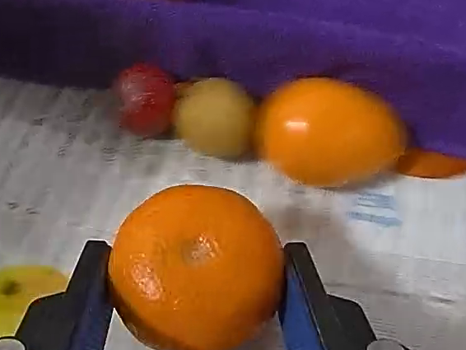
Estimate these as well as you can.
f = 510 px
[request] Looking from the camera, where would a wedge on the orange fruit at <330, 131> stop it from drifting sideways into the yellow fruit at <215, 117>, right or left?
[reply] Left
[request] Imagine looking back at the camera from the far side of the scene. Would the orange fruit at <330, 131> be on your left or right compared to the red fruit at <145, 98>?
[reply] Left
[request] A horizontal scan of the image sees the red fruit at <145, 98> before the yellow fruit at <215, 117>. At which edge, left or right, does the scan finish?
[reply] Right
